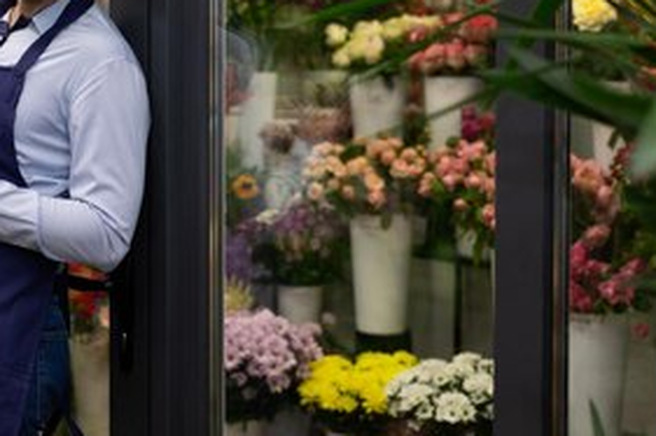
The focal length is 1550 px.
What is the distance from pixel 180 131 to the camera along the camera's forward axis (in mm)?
2706

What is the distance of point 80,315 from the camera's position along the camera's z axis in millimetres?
3037

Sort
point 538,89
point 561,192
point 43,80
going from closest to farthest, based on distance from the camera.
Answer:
1. point 538,89
2. point 561,192
3. point 43,80

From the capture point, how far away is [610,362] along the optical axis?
6.81 feet

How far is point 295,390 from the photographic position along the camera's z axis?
2.68m

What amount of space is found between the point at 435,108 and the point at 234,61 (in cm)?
47

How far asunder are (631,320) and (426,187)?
45 centimetres

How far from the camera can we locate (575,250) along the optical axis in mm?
2100

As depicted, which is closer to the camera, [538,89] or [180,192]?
[538,89]

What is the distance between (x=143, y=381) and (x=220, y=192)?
374 mm

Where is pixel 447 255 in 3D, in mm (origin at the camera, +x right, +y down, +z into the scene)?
(178, 56, 2357)

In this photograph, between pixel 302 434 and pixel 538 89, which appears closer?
pixel 538 89

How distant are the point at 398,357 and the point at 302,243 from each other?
287 millimetres

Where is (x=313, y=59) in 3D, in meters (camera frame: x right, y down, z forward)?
(-0.02, -0.26, 2.58)

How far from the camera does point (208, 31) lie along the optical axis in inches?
106

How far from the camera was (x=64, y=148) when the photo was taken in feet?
8.39

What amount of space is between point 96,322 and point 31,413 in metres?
0.45

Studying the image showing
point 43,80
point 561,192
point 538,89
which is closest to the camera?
point 538,89

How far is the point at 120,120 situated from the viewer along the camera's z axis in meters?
2.51

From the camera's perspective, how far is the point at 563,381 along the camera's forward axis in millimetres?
2129

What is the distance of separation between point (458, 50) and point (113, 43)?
0.62 m

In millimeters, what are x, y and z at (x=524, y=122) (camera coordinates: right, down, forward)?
(263, -129, 2123)

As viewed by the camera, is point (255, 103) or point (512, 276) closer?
point (512, 276)
